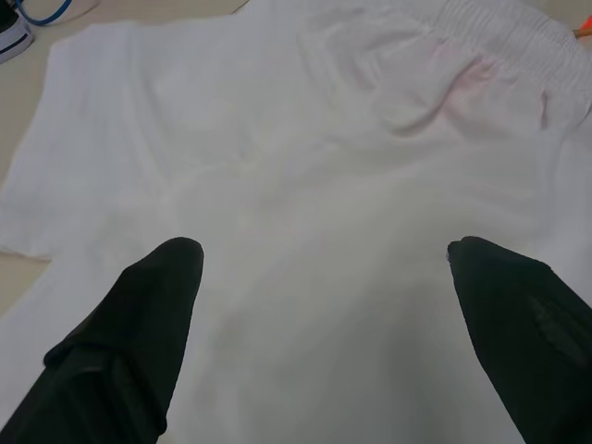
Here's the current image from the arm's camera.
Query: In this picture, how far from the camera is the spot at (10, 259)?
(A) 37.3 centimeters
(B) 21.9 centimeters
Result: B
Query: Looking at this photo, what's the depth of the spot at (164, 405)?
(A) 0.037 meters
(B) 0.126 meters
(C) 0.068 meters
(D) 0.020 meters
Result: C
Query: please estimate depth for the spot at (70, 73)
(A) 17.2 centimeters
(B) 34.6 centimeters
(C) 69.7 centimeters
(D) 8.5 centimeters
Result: B
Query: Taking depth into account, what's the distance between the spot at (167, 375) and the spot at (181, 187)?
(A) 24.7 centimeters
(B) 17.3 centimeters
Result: B
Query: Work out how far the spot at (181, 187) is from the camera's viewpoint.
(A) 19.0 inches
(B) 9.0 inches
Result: B
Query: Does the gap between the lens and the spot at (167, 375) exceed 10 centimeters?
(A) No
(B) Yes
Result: A
